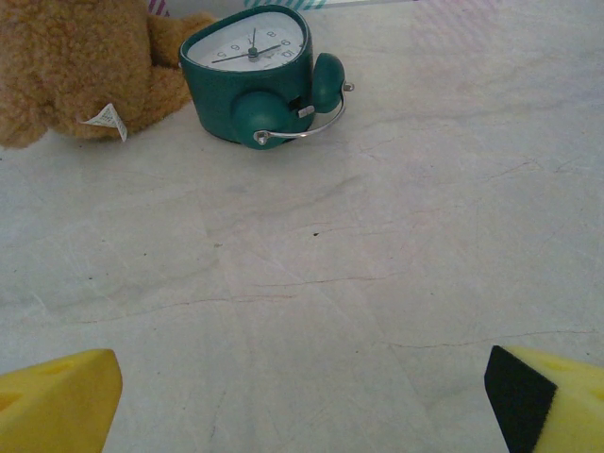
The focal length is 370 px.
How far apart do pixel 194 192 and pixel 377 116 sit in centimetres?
13.4

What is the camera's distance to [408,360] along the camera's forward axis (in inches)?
6.04

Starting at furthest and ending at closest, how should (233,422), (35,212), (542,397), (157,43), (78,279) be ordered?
(157,43), (35,212), (78,279), (233,422), (542,397)

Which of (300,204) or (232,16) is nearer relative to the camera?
(300,204)

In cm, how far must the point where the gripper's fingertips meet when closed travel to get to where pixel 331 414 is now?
6.5

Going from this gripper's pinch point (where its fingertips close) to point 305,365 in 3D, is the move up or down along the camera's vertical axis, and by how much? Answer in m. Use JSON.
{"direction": "down", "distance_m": 0.024}

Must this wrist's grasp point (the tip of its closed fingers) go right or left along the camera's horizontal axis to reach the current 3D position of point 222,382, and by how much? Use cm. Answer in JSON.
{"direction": "left", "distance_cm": 3.4}

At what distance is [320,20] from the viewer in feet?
1.179

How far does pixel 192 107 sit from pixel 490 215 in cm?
22.6

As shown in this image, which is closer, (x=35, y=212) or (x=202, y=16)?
(x=35, y=212)

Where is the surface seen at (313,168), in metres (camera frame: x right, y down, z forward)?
(0.010, -0.037, 0.231)

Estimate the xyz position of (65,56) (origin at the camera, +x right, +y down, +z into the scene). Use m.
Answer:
(-0.135, -0.100, 0.214)

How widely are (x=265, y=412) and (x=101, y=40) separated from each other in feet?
0.750

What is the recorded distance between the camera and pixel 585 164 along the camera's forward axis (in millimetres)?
206

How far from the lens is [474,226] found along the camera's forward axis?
190mm

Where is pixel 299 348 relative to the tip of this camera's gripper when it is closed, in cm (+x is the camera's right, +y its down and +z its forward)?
(-0.1, 1.8, 7.0)

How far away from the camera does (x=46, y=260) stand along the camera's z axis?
0.696ft

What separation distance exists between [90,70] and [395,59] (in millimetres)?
222

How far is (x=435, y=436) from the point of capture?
0.445ft

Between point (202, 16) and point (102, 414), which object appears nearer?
point (102, 414)

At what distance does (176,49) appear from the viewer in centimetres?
26.9

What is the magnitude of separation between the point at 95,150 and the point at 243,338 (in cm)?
19.5

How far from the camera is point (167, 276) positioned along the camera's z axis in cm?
19.5

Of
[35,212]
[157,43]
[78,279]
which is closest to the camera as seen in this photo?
[78,279]

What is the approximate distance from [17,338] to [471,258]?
228 millimetres

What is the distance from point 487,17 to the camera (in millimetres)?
322

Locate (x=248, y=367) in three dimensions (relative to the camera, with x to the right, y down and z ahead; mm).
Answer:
(-21, 61, 160)
